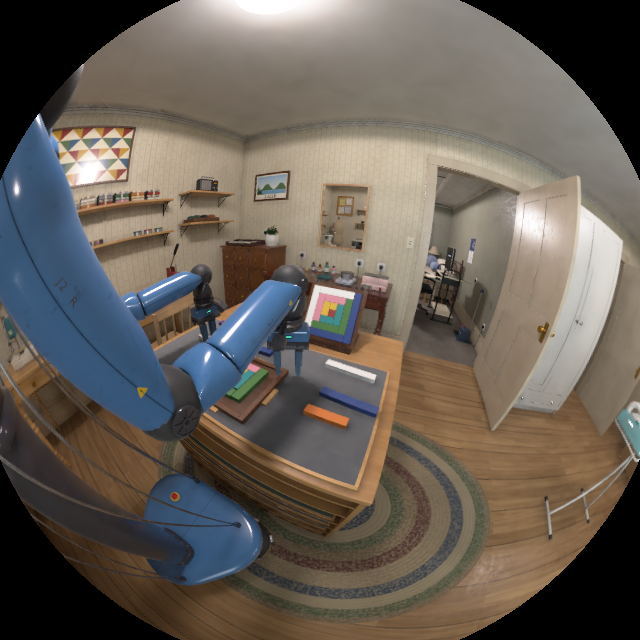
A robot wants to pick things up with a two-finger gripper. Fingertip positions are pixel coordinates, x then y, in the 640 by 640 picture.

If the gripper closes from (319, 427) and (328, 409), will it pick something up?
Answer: Yes

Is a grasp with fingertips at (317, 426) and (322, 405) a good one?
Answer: Yes

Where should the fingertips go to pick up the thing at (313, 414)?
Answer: [[315, 426], [335, 411]]

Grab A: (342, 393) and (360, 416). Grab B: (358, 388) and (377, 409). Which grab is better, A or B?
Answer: A

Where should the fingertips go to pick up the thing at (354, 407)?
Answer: [[352, 416], [363, 397]]

